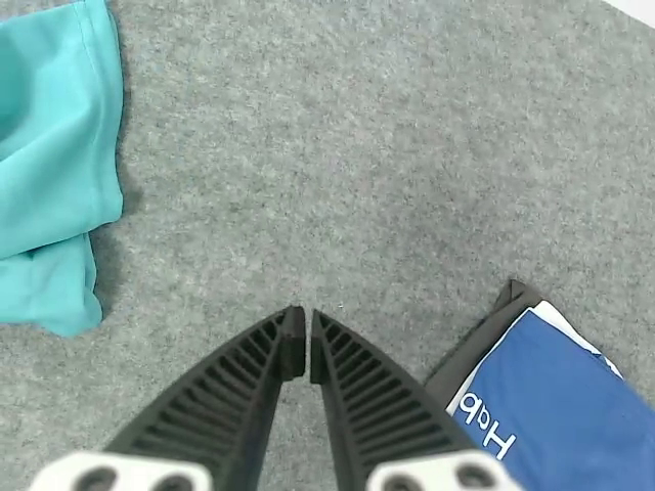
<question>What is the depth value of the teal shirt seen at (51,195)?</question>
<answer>~265 mm</answer>
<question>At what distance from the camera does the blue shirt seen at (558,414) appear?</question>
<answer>~307 mm</answer>
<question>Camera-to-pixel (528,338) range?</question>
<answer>~321 mm</answer>
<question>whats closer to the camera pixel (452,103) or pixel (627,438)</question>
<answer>Pixel (627,438)</answer>
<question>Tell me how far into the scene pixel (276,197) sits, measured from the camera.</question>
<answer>~322 mm</answer>
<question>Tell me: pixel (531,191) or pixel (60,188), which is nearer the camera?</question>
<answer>Pixel (60,188)</answer>
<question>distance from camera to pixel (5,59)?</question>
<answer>~277 mm</answer>
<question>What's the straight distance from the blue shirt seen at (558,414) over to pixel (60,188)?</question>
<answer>~341 mm</answer>
